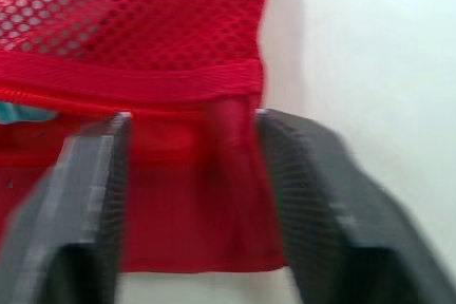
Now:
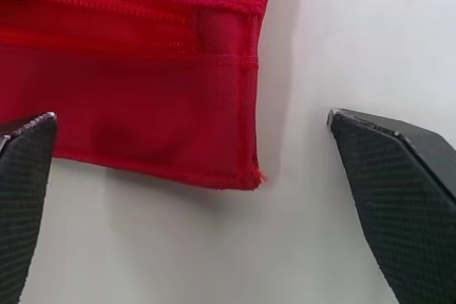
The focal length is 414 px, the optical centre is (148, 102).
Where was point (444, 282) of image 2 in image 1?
on the gripper
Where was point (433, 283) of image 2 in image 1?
on the gripper
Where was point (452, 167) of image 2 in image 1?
on the gripper
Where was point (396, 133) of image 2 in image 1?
on the gripper
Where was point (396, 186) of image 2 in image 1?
on the gripper
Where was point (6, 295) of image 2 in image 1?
on the gripper
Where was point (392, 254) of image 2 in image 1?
on the gripper
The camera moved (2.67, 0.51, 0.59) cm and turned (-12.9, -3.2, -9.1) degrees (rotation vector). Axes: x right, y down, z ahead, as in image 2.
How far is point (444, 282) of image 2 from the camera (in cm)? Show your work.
Same point in image 1: it moves with the camera, so can't triangulate
Estimated depth ≈ 6.4 cm
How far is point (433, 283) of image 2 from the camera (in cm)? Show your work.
Same point in image 1: it moves with the camera, so can't triangulate
Estimated depth ≈ 6.6 cm
